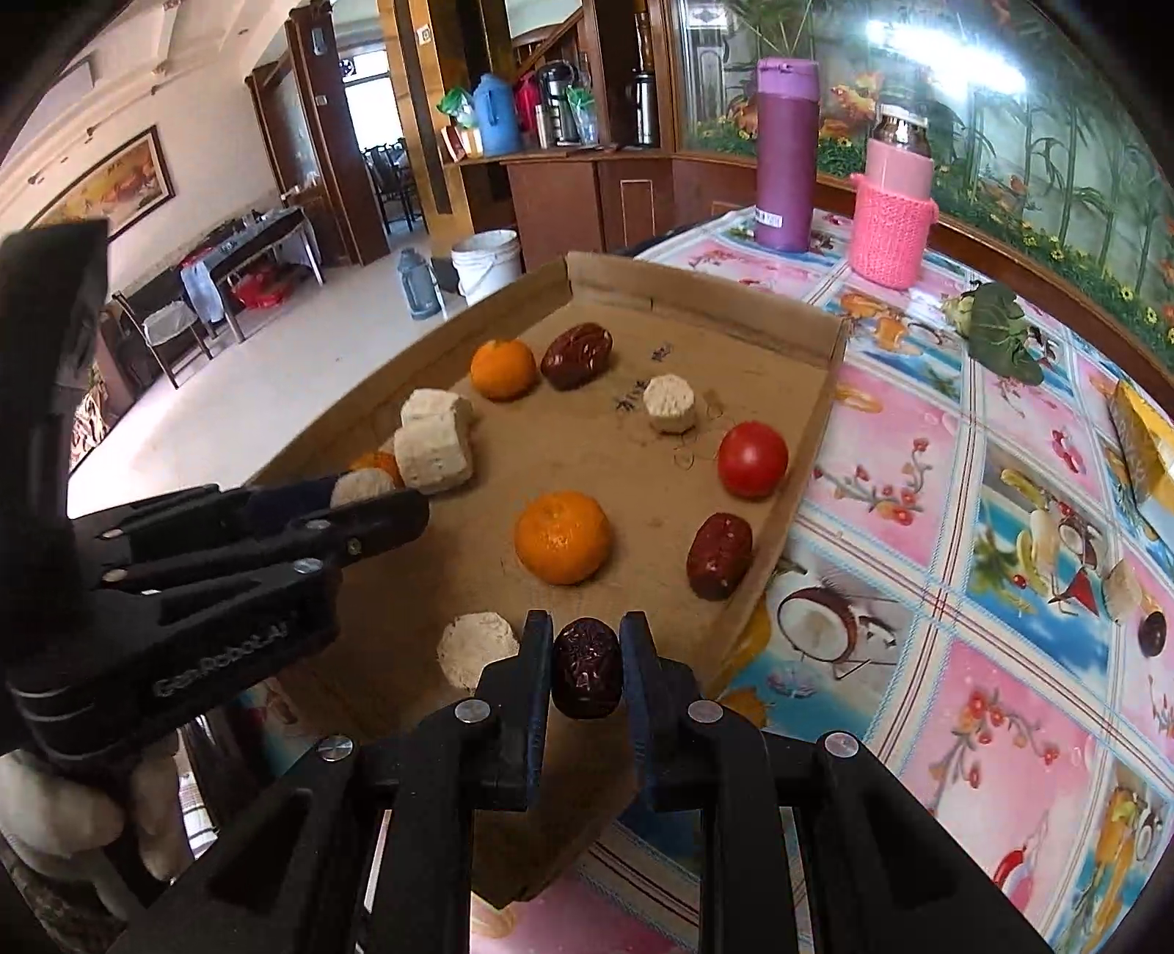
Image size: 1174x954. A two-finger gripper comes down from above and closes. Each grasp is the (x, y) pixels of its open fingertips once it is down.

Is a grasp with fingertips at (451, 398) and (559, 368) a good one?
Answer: No

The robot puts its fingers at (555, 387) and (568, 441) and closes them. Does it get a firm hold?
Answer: No

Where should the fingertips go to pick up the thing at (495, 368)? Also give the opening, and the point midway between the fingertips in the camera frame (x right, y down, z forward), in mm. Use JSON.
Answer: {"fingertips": [[456, 398], [536, 356]], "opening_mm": 54, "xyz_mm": [-46, -73, 243]}

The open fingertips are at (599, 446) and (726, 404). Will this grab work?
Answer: Yes

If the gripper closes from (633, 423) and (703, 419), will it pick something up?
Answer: Yes

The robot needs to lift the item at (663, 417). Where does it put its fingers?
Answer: [[622, 419], [715, 426]]

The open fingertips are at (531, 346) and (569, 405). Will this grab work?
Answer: No

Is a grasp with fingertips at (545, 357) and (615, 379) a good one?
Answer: Yes

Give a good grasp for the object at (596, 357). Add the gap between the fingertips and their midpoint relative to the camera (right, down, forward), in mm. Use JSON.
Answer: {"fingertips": [[539, 349], [605, 395]], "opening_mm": 62, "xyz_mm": [-6, -75, 241]}

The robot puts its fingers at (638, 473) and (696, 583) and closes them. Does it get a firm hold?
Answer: No

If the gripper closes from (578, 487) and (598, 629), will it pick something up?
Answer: Yes

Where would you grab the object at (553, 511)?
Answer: [[492, 569], [638, 538]]

